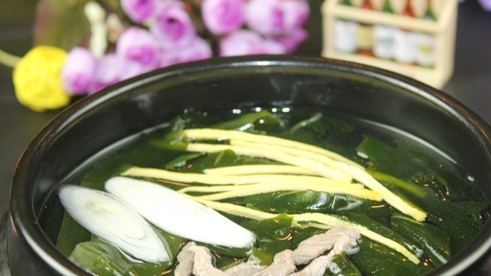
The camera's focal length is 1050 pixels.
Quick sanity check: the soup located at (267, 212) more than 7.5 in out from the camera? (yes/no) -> Yes
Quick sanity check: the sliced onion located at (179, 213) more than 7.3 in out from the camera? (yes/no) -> Yes
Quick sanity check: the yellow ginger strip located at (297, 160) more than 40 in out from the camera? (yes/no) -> No
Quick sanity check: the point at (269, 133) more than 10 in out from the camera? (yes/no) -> Yes
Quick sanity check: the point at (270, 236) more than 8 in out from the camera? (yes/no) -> Yes
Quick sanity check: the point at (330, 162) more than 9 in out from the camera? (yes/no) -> Yes
